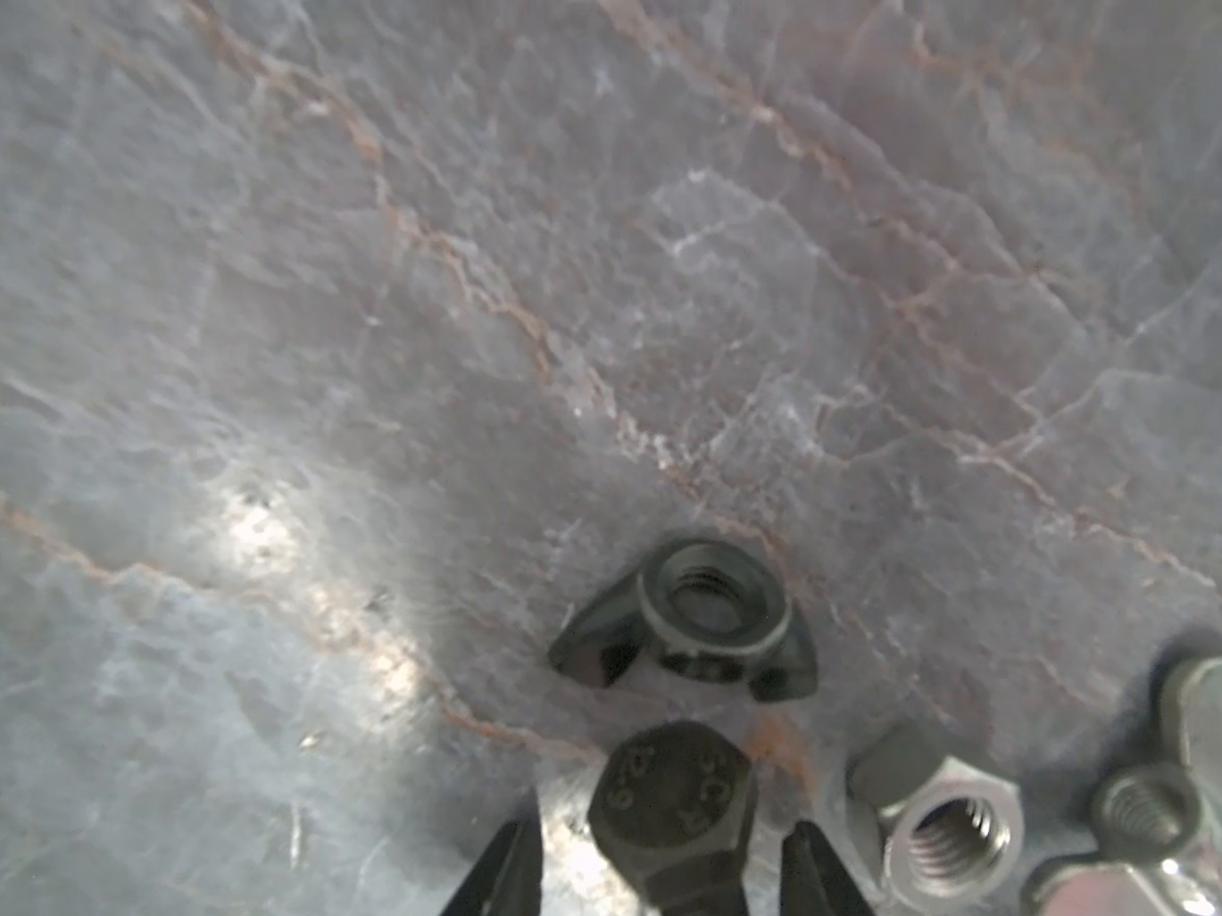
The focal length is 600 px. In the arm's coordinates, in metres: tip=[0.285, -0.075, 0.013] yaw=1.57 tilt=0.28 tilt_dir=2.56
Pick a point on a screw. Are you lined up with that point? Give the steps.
Screw: pixel (677, 849)
Where the gripper would land: (651, 859)
Error right in the image ≈ 0.002 m
Error up in the image ≈ 0.013 m
Image right, in the arm's axes = (cos(yaw), sin(yaw)) = (cos(1.57), sin(1.57)) = (0.001, 1.000)
Image up, in the arm's axes = (-sin(yaw), cos(yaw)) = (-1.000, 0.001)
Move = error right × image right + error up × image up = 0.002 × (0.001, 1.000) + 0.013 × (-1.000, 0.001) = (-0.013, 0.002) m
Goal = tip + move = (0.285, -0.075) + (-0.013, 0.002) = (0.272, -0.073) m
Distance to move = √((-0.013)² + 0.002²) = 0.013 m
Lined up (within 0.02 m)? 0.013 < 0.02, so yes
